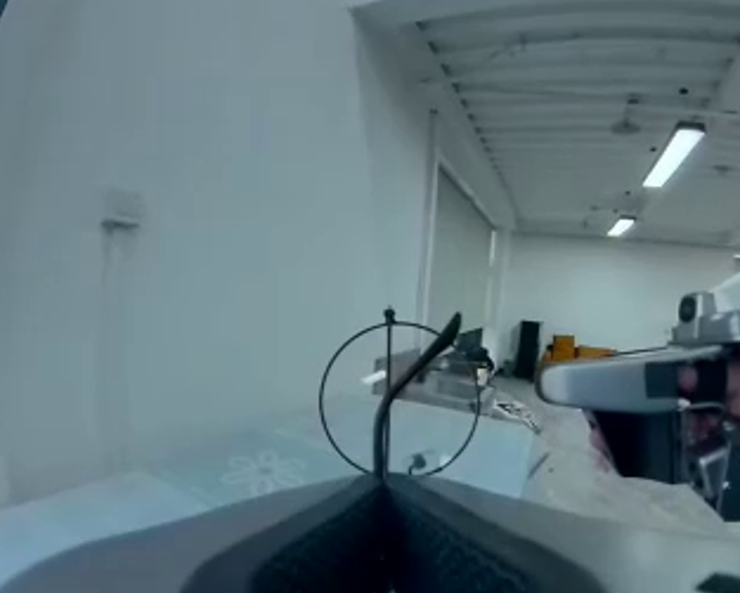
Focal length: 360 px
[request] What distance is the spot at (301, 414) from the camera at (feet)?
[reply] Around 3.0ft.
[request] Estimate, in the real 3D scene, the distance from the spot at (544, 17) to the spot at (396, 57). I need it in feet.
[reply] Around 2.7ft.
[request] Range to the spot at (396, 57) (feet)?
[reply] Around 6.0ft.
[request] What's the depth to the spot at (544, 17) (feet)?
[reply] Around 4.8ft.
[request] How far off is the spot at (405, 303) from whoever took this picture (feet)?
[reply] Around 7.2ft.
